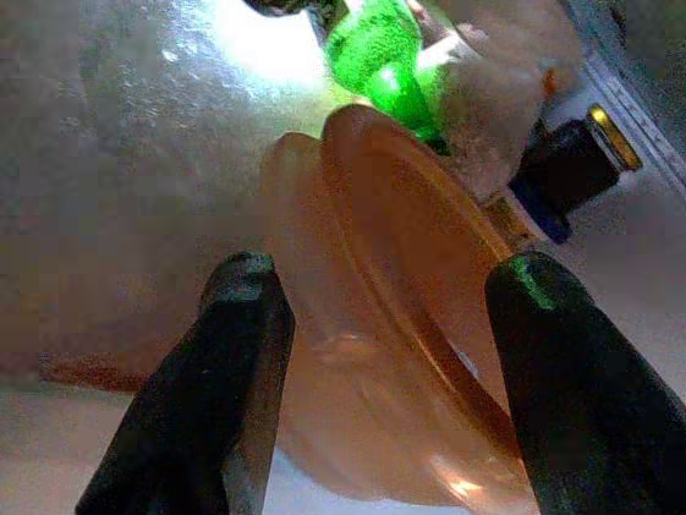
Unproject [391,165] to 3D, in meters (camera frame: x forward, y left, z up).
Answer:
(0.145, -0.014, 0.027)

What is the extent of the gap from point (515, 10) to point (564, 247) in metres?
0.234

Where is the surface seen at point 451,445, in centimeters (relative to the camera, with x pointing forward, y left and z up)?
(8.4, -1.8, -3.2)

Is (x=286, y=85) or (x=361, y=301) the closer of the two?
(x=361, y=301)

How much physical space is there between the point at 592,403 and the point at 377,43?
0.305 meters

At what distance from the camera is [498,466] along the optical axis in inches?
3.28

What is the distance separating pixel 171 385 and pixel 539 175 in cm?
41.4

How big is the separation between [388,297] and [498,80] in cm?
29.8

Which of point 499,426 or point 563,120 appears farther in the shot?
point 563,120

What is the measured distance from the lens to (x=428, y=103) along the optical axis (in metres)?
0.325

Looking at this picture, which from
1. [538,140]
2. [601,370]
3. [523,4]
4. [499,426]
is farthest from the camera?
[538,140]

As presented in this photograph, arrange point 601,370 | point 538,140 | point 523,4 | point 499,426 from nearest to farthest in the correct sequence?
point 601,370, point 499,426, point 523,4, point 538,140

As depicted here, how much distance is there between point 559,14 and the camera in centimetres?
29.0

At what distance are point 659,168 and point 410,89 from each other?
257 millimetres

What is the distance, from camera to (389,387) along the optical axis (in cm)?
8.4

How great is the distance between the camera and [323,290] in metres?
0.084

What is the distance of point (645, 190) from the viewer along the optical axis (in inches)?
16.91

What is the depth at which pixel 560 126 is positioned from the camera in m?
0.420

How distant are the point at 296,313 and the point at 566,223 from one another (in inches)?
16.37

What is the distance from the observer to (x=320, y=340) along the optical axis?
0.081 meters

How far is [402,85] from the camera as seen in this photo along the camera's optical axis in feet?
1.086

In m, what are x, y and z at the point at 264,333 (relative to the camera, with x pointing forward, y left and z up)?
(0.071, 0.011, -0.011)

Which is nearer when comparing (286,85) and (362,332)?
(362,332)
